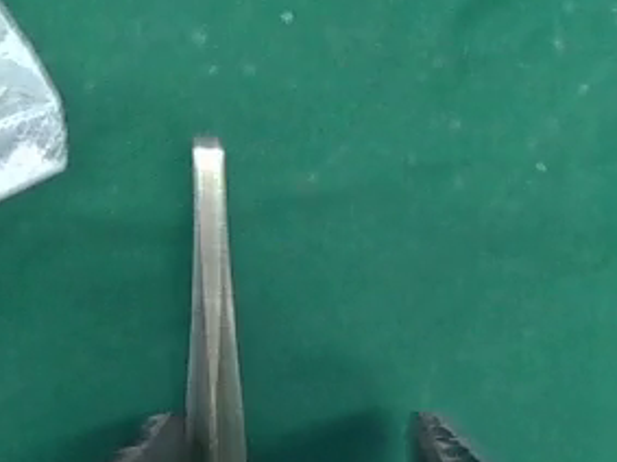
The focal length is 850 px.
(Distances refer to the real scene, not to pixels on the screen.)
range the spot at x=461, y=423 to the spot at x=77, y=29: 10.1 cm
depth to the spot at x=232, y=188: 15.4 cm
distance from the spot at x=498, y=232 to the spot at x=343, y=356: 3.9 cm
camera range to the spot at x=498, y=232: 16.6 cm
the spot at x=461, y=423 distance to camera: 16.4 cm
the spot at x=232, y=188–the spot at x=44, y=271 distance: 3.5 cm
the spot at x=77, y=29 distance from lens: 14.9 cm
